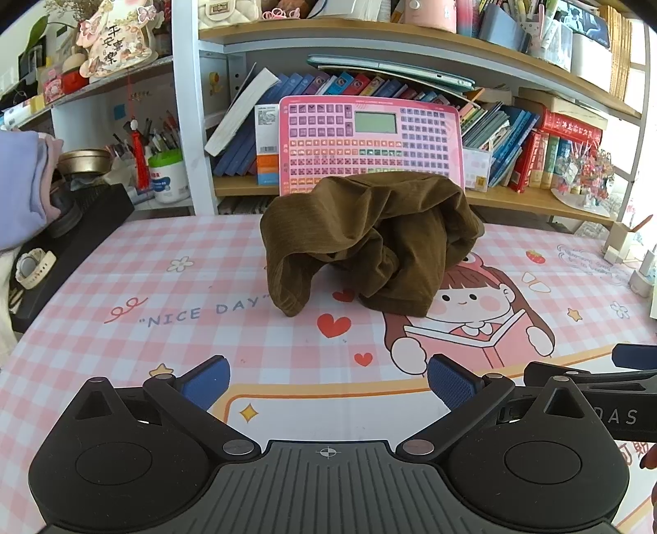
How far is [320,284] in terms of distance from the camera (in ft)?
1.167

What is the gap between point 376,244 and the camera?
0.965 ft

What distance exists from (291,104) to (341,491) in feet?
1.653

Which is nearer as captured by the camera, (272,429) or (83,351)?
(272,429)

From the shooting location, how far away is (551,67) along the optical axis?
32.2 centimetres

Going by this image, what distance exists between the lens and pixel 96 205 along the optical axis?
17.58 inches

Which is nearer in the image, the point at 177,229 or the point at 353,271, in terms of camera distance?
the point at 353,271

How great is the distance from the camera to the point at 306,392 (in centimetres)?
24.2

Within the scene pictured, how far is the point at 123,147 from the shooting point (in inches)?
22.95

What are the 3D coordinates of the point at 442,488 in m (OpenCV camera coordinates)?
(0.021, 0.037, 0.045)

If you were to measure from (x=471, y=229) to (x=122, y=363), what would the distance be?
420 millimetres

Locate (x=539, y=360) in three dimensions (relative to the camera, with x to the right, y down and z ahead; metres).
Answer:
(0.216, 0.078, 0.257)

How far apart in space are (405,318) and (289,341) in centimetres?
12.1

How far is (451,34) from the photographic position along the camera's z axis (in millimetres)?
326

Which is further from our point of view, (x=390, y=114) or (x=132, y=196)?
(x=132, y=196)

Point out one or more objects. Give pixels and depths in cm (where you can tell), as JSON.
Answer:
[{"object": "pink checked desk mat", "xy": [164, 296], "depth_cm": 33.4}, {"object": "watch", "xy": [28, 265]}, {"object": "pink toy keyboard board", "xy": [370, 144], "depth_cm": 45.2}, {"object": "pen cup", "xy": [168, 173], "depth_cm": 51.7}, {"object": "crumpled olive-brown ribbed garment", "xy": [370, 242]}]

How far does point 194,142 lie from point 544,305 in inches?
22.29

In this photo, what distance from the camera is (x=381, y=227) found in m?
0.324
